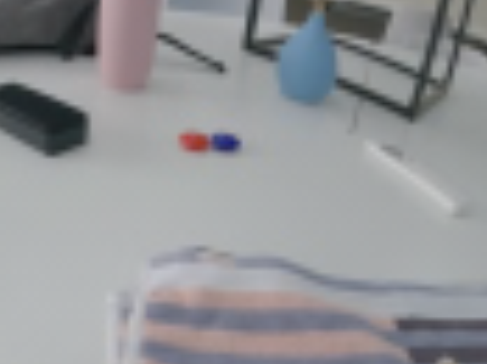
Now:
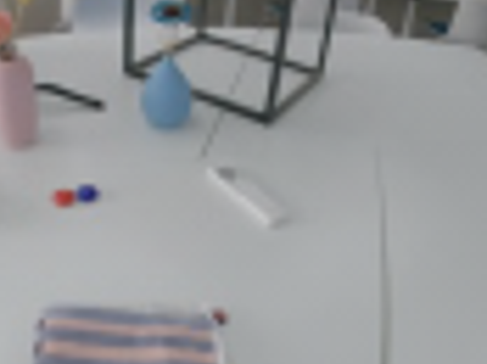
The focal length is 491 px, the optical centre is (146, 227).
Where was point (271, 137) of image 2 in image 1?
[417, 132]
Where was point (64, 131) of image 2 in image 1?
[180, 85]
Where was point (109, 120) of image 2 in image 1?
[232, 85]
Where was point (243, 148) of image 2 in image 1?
[394, 134]
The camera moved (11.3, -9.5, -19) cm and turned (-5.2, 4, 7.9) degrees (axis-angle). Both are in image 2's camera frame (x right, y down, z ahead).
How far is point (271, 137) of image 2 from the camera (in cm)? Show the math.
Match in image 1: (417, 132)
Lens distortion: too large to triangulate
Depth ≈ 84.3 cm
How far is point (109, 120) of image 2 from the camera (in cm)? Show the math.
Match in image 1: (232, 85)
Lens distortion: too large to triangulate
Depth ≈ 87.1 cm
